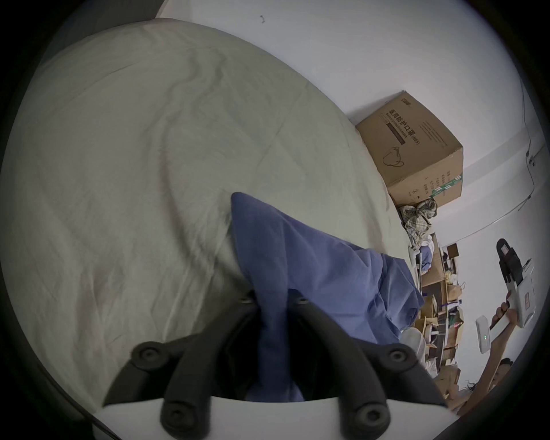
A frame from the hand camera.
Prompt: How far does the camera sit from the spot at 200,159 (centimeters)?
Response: ~12.0 cm

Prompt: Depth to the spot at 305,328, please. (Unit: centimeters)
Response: ~6.7 cm

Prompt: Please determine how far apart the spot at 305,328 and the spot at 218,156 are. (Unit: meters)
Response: ~0.144 m

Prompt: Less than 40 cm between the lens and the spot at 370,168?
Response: no

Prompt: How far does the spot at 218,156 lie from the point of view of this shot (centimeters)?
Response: ~13.2 cm

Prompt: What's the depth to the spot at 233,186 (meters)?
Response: ~0.131 m

